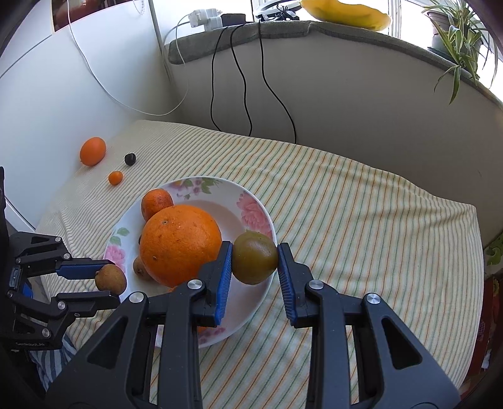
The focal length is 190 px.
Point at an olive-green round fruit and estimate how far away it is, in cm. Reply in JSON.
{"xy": [254, 262], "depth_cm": 11.2}
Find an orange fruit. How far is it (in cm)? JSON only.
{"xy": [93, 151], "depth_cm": 32.8}
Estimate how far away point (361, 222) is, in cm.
18.5
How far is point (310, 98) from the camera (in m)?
0.354
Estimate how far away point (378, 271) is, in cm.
14.9
